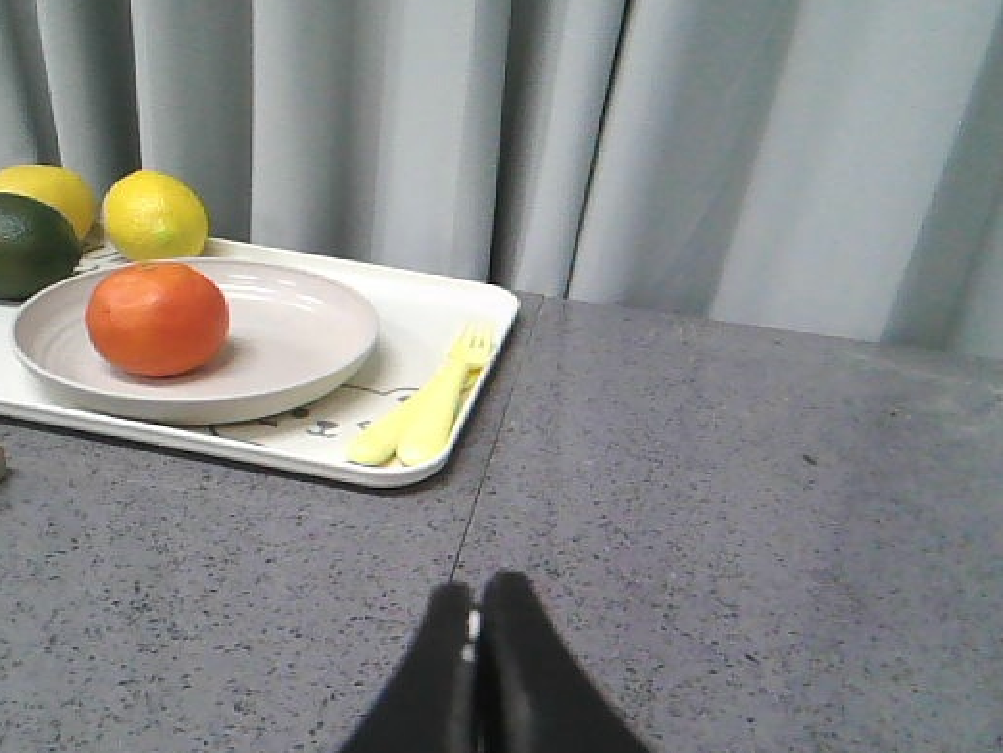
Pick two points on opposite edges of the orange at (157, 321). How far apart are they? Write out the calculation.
True size ≈ 6.2 cm
Opposite edges: (149, 263), (165, 375)
Size in the image = √((165 − 149)² + (375 − 263)²) = 113 px
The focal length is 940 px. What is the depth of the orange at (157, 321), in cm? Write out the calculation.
Distance from the camera = focal length × true size ÷ size in the image = 940 × 6.2 ÷ 113 = 51.6 cm
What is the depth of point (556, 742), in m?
0.08
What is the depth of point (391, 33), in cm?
66.1
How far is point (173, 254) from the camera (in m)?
0.65
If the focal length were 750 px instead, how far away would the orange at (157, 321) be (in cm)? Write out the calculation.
Distance from the camera = focal length × true size ÷ size in the image = 750 × 6.2 ÷ 113 = 41.2 cm
